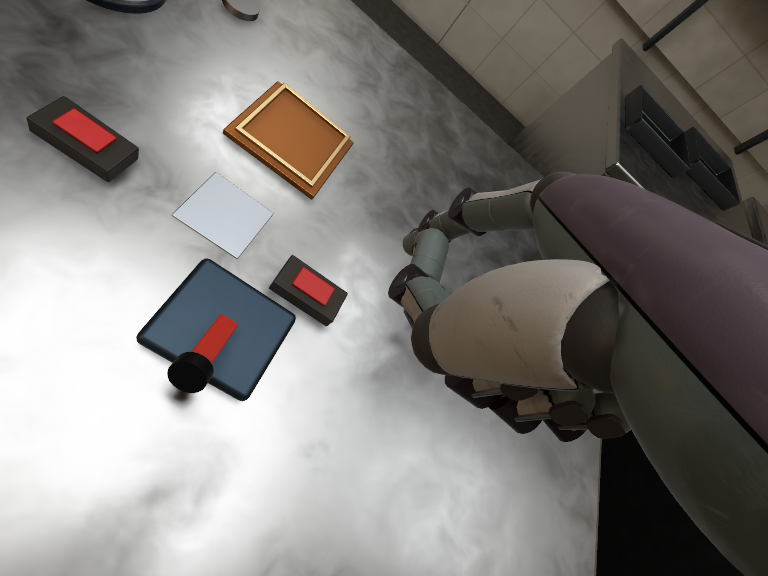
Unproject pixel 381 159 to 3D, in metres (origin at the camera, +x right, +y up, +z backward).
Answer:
(-0.004, 0.225, -0.713)

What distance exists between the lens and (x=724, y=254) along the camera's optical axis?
0.217 ft

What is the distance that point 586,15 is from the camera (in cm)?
237.0

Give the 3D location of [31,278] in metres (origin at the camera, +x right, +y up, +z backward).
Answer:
(-0.339, 0.009, -0.392)

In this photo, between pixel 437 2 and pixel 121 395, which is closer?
pixel 121 395

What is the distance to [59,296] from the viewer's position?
398mm

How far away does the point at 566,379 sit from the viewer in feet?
0.272

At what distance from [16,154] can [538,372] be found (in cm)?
55.8

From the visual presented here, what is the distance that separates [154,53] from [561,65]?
2739mm

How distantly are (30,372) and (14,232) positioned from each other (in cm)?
14.1

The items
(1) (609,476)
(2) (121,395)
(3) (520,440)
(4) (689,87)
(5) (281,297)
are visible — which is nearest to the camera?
(2) (121,395)

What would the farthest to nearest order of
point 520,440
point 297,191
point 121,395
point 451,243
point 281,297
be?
1. point 451,243
2. point 520,440
3. point 297,191
4. point 281,297
5. point 121,395

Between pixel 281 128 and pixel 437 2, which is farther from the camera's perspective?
pixel 437 2

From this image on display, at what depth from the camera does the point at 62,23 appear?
0.504 metres

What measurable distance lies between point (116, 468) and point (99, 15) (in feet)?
1.843

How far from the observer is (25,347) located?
1.214ft

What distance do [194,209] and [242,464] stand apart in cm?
30.2

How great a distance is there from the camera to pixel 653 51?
2.385 metres

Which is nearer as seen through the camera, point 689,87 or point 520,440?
point 520,440

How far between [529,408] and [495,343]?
5.2 centimetres

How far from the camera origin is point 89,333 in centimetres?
39.9

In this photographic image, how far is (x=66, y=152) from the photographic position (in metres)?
0.444

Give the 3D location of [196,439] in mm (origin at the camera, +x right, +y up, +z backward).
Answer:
(-190, -153, -412)
